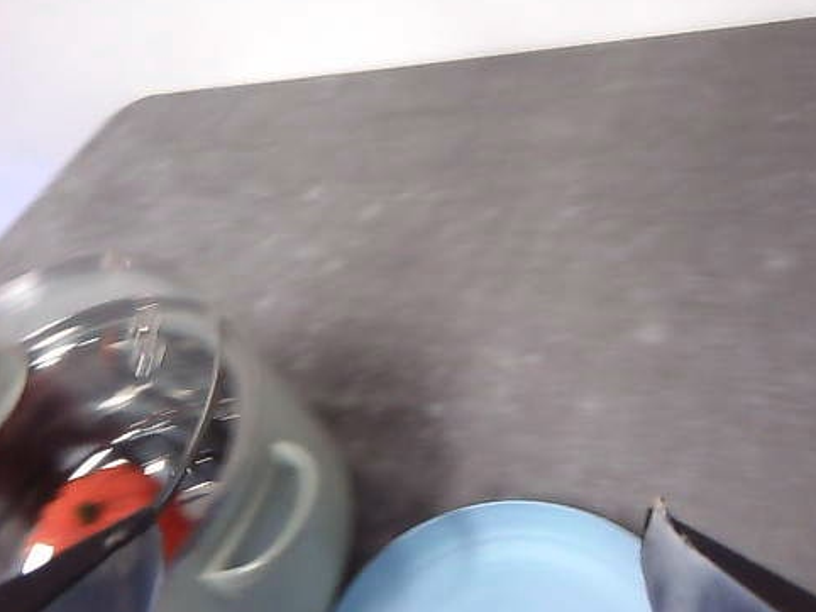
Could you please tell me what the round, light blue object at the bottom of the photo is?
It appears to be a light blue plate or shallow dish.
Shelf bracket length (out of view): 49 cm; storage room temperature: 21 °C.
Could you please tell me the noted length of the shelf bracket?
The noted length of the shelf bracket is 49 cm.
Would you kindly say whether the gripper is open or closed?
It is open.
For a student exercise: find the displacement, in the gripper frame, from the fingertips to the spot seen at x=256, y=570. No need to be exact.
Left: 6cm, then down: 12cm, then forward: 15cm.
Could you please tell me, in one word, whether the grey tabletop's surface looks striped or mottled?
Mottled
